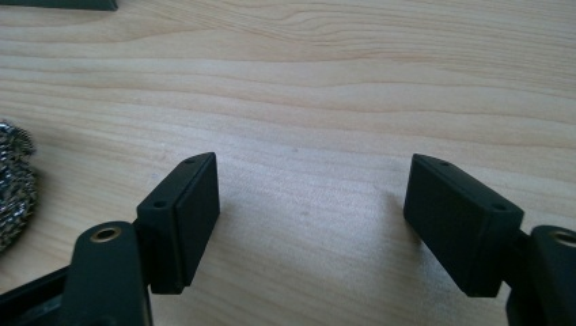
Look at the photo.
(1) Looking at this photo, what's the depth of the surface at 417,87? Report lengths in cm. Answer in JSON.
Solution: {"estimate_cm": 13.6}
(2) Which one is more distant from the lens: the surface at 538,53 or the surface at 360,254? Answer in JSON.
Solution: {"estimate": "surface at 538,53"}
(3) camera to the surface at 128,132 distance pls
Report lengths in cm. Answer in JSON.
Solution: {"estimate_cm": 12.4}
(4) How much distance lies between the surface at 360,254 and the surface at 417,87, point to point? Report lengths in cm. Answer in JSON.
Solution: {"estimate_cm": 8.3}
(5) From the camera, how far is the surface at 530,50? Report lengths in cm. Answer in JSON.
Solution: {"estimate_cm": 14.7}
